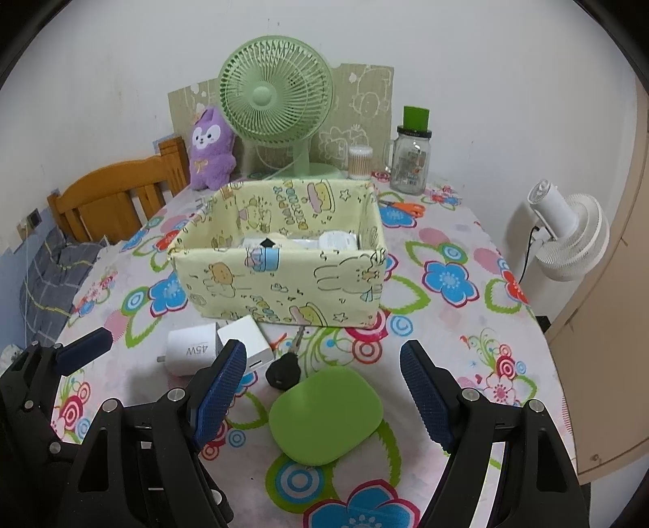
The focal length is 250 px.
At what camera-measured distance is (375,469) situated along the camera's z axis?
0.15m

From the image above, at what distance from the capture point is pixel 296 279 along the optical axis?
0.20 metres

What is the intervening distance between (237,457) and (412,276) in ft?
0.91

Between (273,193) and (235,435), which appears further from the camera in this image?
(273,193)

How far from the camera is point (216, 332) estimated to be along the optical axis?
0.22 metres

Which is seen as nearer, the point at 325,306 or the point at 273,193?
the point at 325,306

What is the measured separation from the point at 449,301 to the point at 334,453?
0.21 meters

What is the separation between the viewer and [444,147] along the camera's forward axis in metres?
0.53

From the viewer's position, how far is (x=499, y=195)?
58.6cm

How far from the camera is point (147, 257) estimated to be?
1.181ft

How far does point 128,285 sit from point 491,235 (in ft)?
3.13

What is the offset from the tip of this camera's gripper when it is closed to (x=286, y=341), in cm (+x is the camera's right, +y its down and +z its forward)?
(-3.8, 2.7, 11.5)

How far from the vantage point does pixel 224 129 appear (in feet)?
1.58

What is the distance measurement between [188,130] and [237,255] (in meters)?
0.61

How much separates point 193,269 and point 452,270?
0.31 meters

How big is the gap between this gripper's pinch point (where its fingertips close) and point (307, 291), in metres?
0.09

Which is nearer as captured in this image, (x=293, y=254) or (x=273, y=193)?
(x=293, y=254)

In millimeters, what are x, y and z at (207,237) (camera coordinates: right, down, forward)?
(-132, -46, 262)

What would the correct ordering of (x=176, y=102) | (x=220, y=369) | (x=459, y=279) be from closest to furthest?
1. (x=220, y=369)
2. (x=459, y=279)
3. (x=176, y=102)

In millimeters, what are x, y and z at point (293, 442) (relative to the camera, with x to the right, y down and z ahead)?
(-23, 127, 164)

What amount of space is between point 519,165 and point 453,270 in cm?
54.6

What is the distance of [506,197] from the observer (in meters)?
0.58

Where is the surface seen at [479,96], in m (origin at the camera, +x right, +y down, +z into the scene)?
(0.397, -0.460, 0.410)

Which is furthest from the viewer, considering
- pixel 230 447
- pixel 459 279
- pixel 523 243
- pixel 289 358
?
pixel 523 243

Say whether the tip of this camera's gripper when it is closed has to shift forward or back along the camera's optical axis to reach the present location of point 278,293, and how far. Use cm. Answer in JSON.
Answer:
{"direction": "forward", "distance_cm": 8.7}

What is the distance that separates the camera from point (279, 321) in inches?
9.80

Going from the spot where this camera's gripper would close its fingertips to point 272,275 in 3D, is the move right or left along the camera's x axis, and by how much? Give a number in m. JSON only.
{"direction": "left", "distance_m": 0.042}
